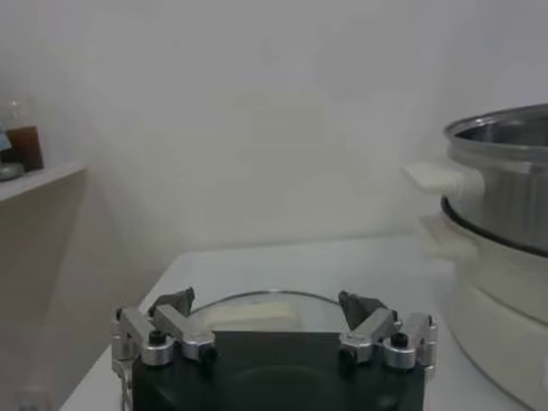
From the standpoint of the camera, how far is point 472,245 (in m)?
0.311

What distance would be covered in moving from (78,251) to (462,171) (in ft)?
2.443

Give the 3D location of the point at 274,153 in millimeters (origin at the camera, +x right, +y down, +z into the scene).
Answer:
(-1, -92, 656)

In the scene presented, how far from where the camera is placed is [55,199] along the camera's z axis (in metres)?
0.730

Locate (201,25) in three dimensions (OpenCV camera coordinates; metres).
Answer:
(-0.121, -0.299, 0.603)

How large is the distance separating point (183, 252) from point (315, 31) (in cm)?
47.1

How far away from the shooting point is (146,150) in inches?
26.74

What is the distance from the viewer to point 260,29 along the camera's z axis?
59.6 centimetres

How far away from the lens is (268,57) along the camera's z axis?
0.609 m

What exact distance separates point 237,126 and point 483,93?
15.81 inches

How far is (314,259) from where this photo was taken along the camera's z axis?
620 millimetres

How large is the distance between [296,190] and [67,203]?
47.0 centimetres

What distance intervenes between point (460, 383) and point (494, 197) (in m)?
0.182

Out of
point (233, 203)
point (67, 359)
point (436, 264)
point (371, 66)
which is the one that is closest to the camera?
point (436, 264)

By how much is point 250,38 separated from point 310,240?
14.49 inches

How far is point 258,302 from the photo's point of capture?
51.6cm

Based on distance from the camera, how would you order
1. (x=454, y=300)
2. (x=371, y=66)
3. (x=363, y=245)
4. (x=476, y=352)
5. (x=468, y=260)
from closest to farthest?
(x=468, y=260), (x=476, y=352), (x=454, y=300), (x=371, y=66), (x=363, y=245)

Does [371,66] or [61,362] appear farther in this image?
[61,362]

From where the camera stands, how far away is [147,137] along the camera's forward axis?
672 mm

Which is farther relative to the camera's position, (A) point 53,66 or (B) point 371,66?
(A) point 53,66

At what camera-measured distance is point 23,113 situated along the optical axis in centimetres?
62.5

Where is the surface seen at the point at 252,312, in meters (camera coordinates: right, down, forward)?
(-0.022, 0.110, 0.380)

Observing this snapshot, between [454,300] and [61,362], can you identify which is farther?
[61,362]
